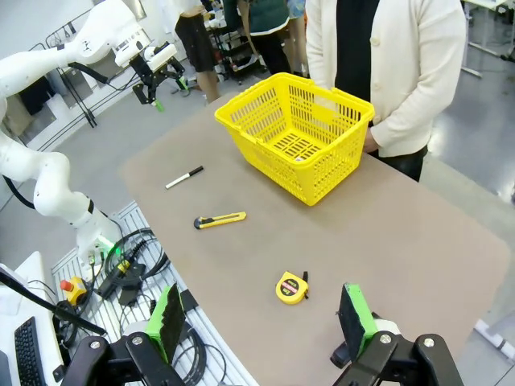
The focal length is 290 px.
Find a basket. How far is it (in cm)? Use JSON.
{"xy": [298, 130], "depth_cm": 89.7}
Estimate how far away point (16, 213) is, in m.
2.860
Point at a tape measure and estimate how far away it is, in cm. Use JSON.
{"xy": [292, 289], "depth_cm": 57.3}
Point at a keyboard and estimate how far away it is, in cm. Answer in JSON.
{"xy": [26, 337], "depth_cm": 72.4}
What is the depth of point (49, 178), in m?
0.713
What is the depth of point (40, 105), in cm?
310.2
